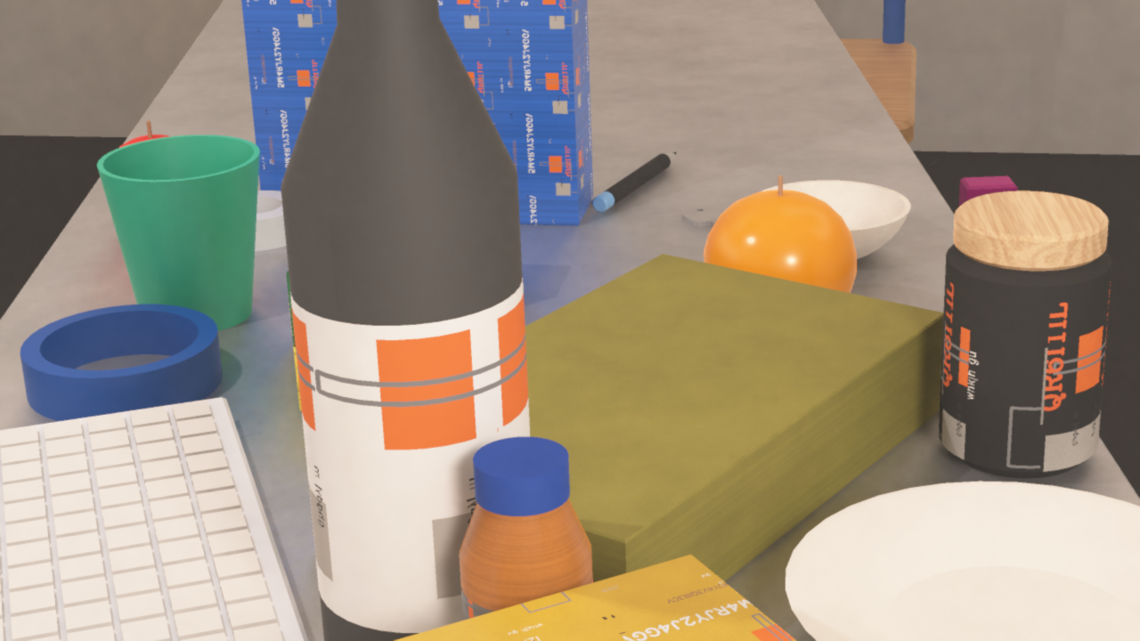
How far back from the lens is pixel [497, 472]? Answer in cm. 58.3 centimeters
Of the two, the bottle at [521, 528] and the pen at [632, 182], which one is farther back? The pen
Need depth of the jar at [1024, 333] from the camera. Answer in cm. 77.4 centimeters
Can you tell how far pixel [427, 561] is from the camera? Answer in cm. 61.8 centimeters
How far away does pixel [905, 80] sit from the point where this was shot? Answer in cm. 228.0 centimeters
